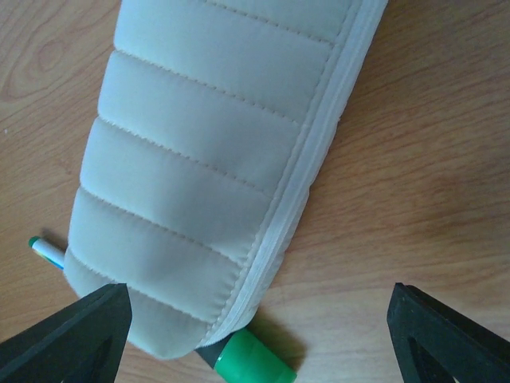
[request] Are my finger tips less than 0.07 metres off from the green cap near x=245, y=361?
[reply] Yes
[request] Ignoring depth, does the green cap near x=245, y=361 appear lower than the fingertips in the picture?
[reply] Yes
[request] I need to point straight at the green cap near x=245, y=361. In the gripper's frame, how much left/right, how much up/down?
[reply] 0.006 metres left, 0.054 metres down
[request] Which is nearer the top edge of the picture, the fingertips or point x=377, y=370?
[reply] The fingertips
